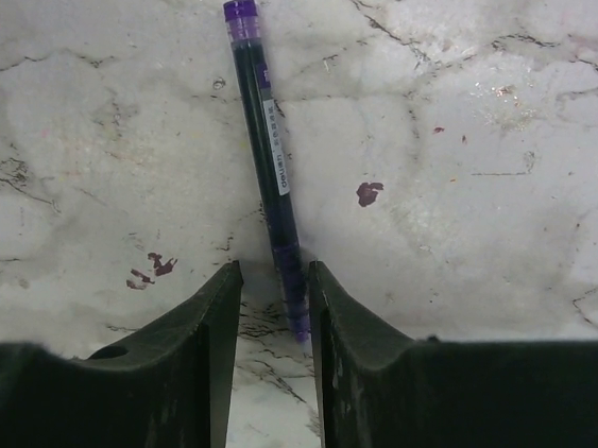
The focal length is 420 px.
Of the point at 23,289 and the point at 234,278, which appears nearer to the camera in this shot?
the point at 234,278

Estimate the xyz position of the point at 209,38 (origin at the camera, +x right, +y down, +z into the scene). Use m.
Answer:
(-0.027, -0.057, 0.126)

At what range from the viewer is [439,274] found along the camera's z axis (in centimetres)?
15.2

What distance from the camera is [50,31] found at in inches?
4.92

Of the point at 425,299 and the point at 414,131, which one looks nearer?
the point at 414,131

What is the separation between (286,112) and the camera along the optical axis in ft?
0.44

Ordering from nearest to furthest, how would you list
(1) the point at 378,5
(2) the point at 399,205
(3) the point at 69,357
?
(1) the point at 378,5 < (2) the point at 399,205 < (3) the point at 69,357

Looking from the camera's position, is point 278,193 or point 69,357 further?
point 69,357

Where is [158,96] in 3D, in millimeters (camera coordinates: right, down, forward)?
(-45, -41, 131)

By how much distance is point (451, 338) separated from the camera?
6.36 inches

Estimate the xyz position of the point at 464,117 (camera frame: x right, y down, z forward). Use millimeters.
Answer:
(53, -34, 133)

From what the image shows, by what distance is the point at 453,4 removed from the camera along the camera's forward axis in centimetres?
12.2

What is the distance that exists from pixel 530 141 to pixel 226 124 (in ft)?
0.33

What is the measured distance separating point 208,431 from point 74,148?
3.98 inches

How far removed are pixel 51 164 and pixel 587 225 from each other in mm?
187

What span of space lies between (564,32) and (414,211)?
0.07m

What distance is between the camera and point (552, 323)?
0.521ft

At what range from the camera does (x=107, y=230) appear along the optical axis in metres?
0.15

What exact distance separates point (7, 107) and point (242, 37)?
0.269 ft

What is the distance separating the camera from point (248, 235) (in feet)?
0.48

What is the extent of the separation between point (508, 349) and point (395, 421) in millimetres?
14

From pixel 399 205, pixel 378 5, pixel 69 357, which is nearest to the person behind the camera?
pixel 378 5

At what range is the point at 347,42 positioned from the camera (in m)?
0.13
